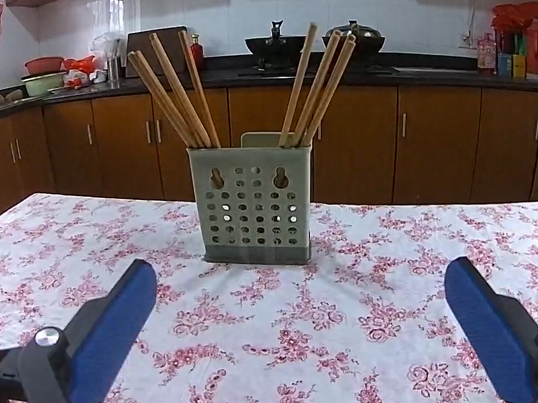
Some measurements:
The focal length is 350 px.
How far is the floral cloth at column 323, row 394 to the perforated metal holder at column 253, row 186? 212 millimeters
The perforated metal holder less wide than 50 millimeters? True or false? False
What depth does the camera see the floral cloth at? 216 millimeters
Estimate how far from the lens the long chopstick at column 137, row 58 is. 279 millimeters
